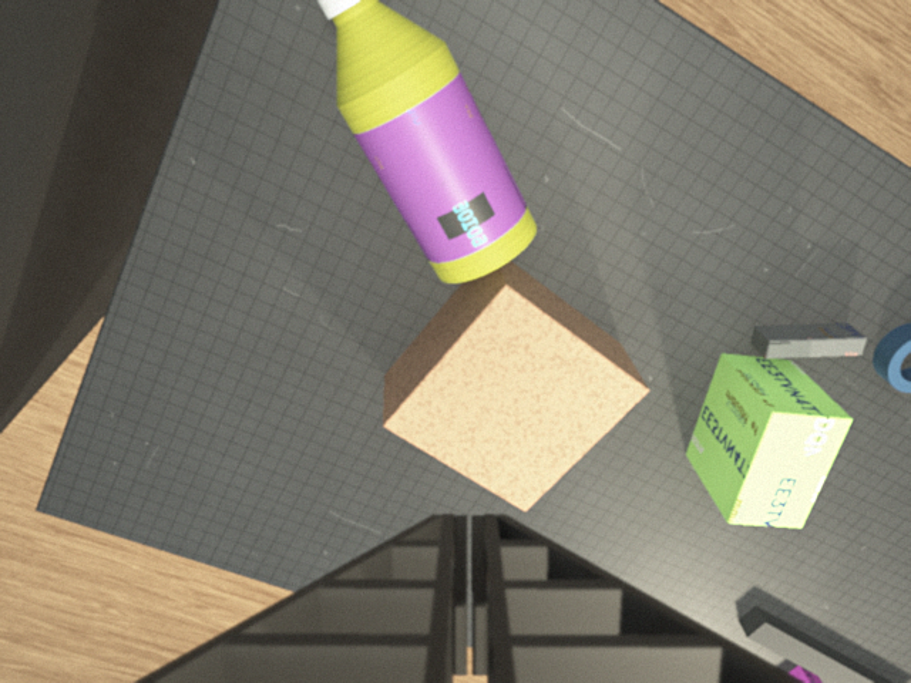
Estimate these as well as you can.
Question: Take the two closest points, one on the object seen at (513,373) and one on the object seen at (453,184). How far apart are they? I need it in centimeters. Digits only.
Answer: 1.2

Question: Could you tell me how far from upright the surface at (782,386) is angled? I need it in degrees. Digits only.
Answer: 0

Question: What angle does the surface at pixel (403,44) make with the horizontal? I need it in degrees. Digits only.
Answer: 45

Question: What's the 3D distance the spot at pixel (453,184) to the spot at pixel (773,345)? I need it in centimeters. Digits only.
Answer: 26.7

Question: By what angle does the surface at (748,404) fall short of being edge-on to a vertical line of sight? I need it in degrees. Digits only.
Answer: 0

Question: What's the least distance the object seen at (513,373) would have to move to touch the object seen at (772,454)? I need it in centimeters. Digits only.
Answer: 7.8

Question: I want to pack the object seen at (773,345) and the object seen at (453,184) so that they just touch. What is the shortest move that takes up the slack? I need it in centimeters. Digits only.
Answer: 19.6

